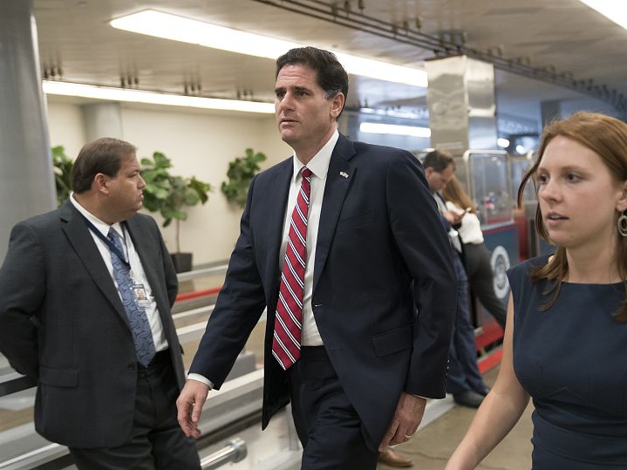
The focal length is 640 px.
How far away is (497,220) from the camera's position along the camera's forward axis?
22.0 ft

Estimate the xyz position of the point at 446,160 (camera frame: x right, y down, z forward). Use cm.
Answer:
(92, -51, 446)

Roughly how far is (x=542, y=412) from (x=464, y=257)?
3.38 m

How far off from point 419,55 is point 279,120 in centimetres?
788

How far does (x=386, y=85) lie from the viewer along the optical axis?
12.1 metres

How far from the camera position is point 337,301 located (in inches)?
75.5

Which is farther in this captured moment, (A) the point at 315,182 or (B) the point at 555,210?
(A) the point at 315,182

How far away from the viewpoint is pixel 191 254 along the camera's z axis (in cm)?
1371

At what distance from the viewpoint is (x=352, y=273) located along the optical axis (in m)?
1.92

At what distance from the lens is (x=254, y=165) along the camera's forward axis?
622 inches

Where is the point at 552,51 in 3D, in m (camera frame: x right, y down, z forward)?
(3.63, -2.79, 9.72)

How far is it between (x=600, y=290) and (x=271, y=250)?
0.99m

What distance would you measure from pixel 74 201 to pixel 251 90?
9.88 m

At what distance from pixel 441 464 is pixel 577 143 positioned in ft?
9.17

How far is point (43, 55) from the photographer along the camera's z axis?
816cm

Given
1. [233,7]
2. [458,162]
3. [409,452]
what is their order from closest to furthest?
[409,452], [233,7], [458,162]

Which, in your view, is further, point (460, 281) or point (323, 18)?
point (323, 18)

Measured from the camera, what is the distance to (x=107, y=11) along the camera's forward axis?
6.30m

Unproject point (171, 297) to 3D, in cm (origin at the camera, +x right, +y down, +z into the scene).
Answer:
(-66, 29, 299)

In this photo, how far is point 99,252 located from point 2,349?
0.47 meters

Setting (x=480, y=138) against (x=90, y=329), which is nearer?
(x=90, y=329)

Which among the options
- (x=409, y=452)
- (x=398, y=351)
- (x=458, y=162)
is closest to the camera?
(x=398, y=351)

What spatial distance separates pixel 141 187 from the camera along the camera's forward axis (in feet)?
8.51
